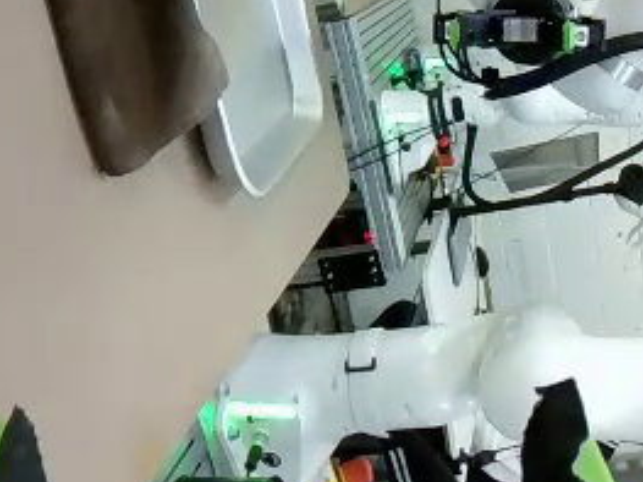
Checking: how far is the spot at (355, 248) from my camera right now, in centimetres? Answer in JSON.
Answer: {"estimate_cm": 208.1}
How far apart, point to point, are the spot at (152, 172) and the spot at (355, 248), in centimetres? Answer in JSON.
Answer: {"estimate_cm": 152.0}
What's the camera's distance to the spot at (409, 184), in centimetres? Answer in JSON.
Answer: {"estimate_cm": 215.8}
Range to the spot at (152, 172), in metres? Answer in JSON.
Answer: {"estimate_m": 0.575}
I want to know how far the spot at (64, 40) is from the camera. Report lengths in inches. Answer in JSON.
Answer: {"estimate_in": 18.8}
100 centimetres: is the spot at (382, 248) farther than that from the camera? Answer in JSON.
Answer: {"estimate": true}
